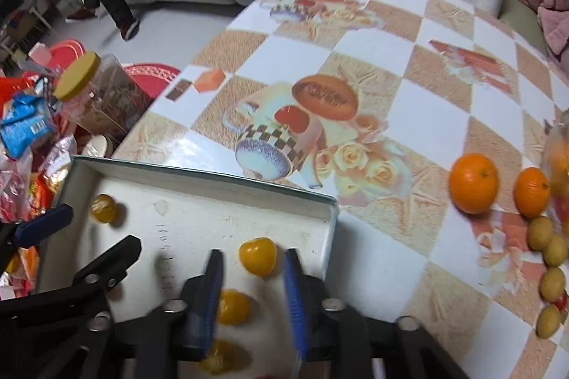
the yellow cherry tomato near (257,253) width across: 0.021 m
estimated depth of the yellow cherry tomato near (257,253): 0.135 m
